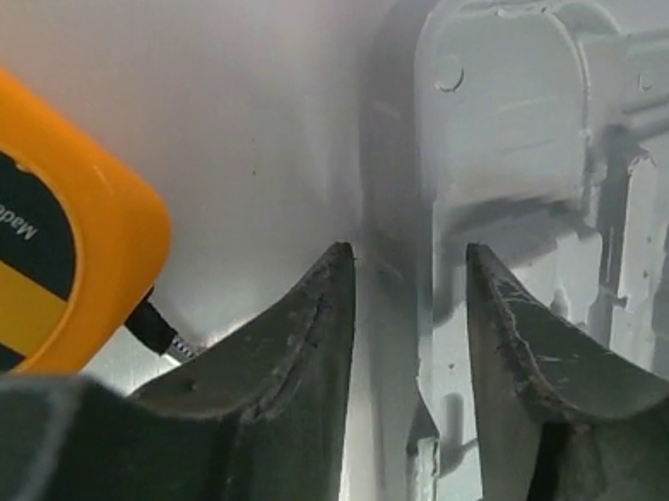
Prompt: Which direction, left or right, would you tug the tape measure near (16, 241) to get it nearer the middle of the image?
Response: right

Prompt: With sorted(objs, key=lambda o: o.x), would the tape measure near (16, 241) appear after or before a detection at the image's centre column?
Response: before

